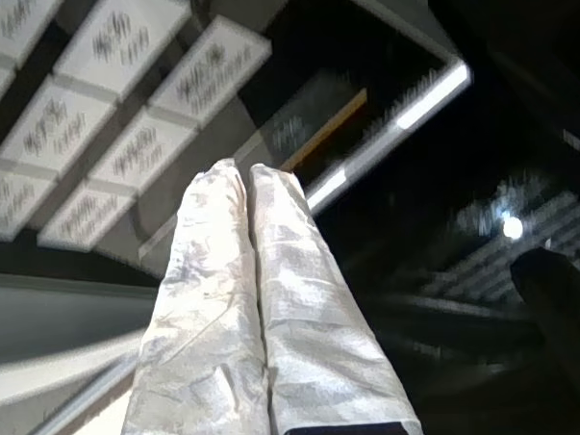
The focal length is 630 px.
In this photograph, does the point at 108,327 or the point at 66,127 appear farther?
the point at 108,327

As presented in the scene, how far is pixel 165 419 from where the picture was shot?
77 mm

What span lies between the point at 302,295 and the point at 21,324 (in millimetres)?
83

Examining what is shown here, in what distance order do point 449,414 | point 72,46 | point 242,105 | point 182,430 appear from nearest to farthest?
point 182,430 < point 72,46 < point 242,105 < point 449,414

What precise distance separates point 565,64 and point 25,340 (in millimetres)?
147

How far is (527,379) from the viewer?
16.6cm

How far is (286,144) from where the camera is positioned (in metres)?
0.15

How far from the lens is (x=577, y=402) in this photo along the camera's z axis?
15.8cm

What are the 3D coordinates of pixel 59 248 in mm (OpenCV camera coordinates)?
(-55, 8, 144)

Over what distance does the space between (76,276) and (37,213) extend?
3.2 centimetres

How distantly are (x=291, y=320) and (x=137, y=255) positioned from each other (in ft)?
0.26

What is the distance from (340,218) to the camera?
0.20 meters

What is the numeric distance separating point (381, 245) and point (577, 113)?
6.1 cm

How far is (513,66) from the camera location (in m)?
0.17

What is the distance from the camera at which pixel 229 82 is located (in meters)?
0.13

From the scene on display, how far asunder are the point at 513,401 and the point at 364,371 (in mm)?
96

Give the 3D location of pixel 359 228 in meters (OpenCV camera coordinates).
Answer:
(0.020, 0.004, 0.198)

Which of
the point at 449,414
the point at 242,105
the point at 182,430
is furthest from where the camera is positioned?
the point at 449,414

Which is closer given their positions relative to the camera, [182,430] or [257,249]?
[182,430]

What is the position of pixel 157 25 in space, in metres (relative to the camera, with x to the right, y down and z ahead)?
(-0.023, -0.034, 0.108)

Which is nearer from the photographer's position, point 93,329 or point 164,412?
point 164,412

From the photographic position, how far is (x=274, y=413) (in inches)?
3.19

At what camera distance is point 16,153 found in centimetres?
11.4
